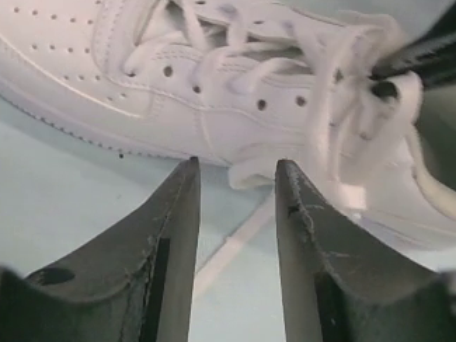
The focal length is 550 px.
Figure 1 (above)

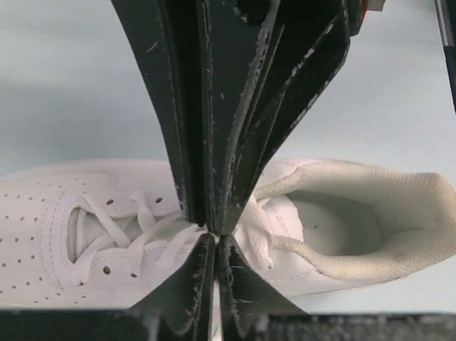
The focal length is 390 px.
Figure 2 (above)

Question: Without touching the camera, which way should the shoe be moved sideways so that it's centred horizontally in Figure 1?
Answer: right

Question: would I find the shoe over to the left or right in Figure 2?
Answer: right

